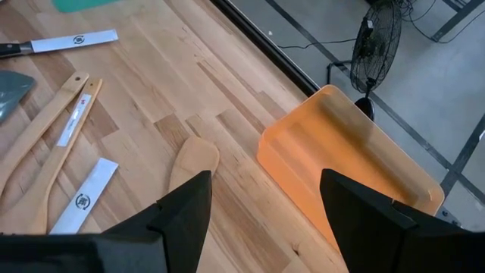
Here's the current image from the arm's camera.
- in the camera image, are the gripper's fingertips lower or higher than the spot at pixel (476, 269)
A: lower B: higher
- B
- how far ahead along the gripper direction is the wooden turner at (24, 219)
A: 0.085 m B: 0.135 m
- B
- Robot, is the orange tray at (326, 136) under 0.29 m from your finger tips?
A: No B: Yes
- A
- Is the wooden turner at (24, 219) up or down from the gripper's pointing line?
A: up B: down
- B
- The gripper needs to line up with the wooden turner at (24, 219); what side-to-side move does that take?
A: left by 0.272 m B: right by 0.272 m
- A
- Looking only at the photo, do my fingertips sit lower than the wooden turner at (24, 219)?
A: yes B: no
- B
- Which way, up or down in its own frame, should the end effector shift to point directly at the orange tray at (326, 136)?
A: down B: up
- A
